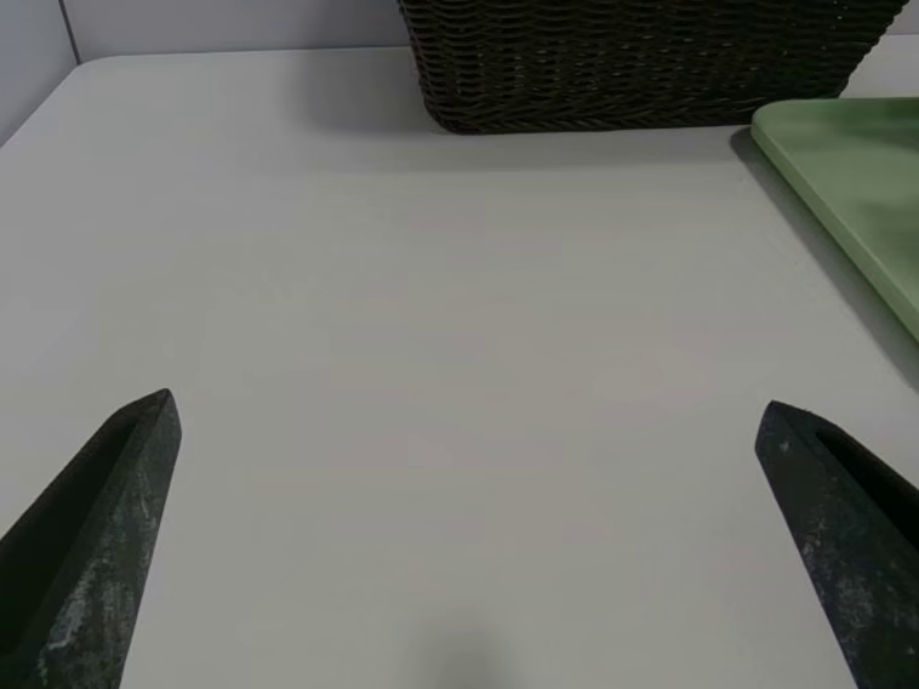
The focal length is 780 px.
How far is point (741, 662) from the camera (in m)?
0.20
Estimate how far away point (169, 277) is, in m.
0.34
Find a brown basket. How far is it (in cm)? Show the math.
Pixel: (534, 64)
Edge pixels: (417, 66), (856, 66)
Size in pixels = 856 - 417 = 439 px
Real size ≈ 23.6 cm
Depth = focal length * real size / size in pixels = 780 * 23.6 / 439 = 41.9 cm
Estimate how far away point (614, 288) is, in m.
0.33
